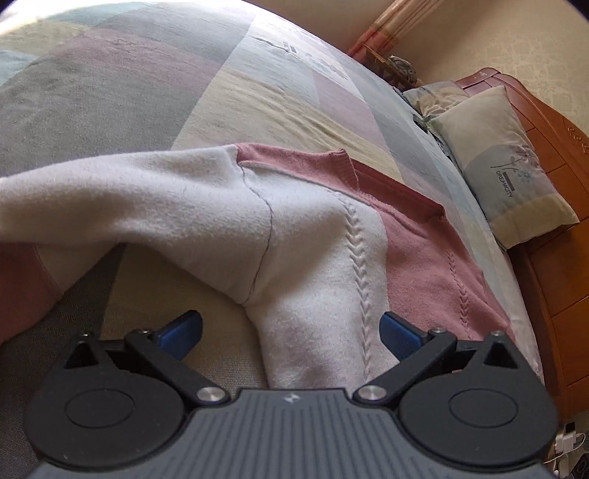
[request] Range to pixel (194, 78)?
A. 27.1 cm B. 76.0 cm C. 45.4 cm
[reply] A
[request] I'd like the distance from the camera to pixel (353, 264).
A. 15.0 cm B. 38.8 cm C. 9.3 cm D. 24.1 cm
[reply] D
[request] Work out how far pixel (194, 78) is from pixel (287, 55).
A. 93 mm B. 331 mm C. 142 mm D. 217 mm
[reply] B
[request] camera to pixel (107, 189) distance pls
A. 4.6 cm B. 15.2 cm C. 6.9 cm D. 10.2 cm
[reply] D
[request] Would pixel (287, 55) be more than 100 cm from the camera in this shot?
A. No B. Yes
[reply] A
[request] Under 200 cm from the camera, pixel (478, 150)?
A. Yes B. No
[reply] A
